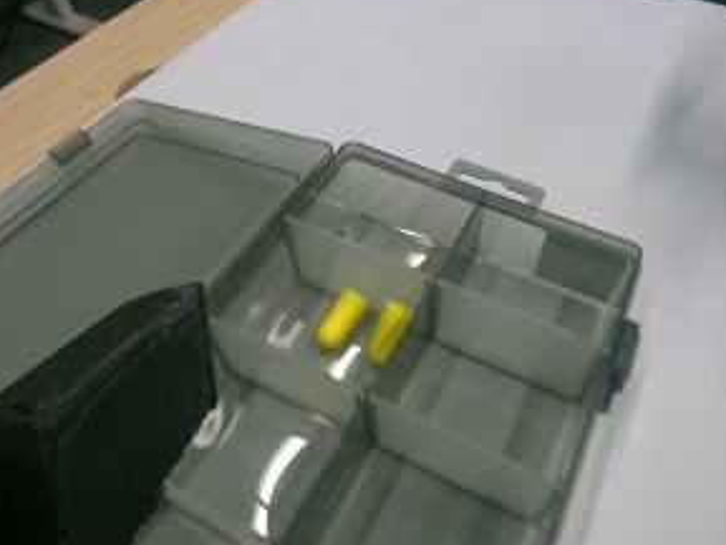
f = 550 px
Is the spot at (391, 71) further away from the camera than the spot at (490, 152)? Yes.
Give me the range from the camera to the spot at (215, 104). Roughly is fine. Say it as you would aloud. Thirteen inches.
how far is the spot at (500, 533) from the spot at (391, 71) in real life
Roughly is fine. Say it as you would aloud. Ten inches.
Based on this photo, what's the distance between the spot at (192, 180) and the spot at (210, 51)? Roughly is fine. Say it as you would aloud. Five inches.
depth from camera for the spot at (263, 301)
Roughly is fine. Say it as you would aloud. Nine inches.
